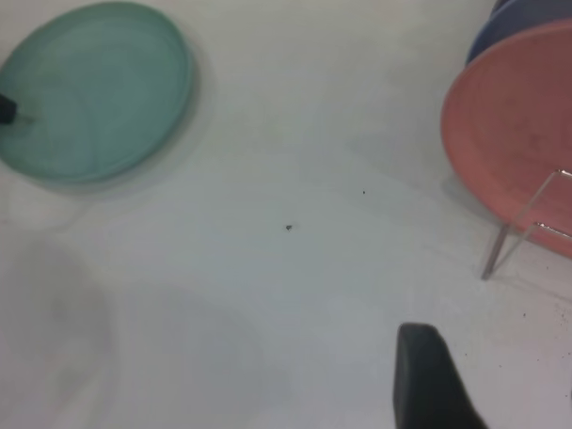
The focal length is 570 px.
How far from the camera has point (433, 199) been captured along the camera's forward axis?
0.435 meters

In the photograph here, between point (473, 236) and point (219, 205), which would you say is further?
point (219, 205)

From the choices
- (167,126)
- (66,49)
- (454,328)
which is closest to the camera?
(454,328)

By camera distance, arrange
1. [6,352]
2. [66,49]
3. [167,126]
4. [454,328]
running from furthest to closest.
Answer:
[66,49], [167,126], [6,352], [454,328]

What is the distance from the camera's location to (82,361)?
43.1cm

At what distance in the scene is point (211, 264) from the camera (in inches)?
17.59

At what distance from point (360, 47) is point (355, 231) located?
0.176 m

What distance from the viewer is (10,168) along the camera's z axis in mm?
523

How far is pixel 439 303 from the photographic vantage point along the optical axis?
402mm

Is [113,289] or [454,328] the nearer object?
[454,328]

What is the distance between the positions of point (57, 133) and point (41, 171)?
0.042 m

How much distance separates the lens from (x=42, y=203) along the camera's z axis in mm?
501

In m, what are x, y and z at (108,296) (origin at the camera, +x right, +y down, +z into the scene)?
(-0.140, 0.065, 0.451)

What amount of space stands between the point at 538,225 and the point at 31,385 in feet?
1.255

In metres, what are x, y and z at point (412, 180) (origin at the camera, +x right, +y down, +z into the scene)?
(0.098, -0.027, 0.445)

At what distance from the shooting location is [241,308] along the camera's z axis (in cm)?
42.7

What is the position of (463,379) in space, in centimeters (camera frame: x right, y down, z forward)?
(11.6, 10.8, 37.8)

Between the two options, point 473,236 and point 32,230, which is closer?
point 473,236

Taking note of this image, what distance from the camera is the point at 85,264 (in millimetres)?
467

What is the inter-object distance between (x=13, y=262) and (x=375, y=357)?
30.8cm

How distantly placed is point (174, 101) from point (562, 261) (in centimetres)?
34.0

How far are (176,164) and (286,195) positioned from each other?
104mm

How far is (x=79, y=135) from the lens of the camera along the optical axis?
1.707 ft
